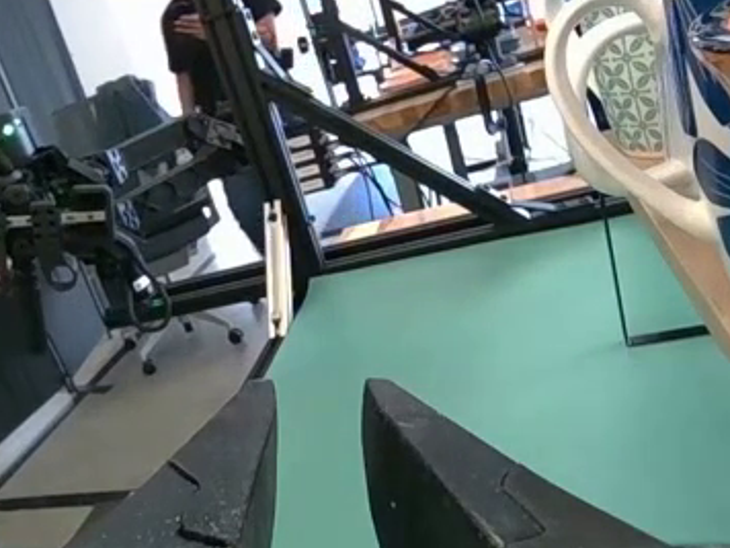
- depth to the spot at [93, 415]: 2.12 metres.
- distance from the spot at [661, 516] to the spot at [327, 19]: 1.52 metres.
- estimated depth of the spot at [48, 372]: 2.14 metres.
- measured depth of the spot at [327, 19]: 1.65 metres.
